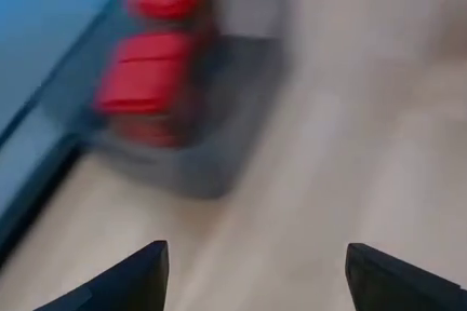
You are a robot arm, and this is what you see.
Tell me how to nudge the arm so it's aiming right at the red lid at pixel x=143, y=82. Left: 5.8 centimetres, up: 4.9 centimetres
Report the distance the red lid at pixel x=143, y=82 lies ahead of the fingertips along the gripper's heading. Around 14.0 centimetres
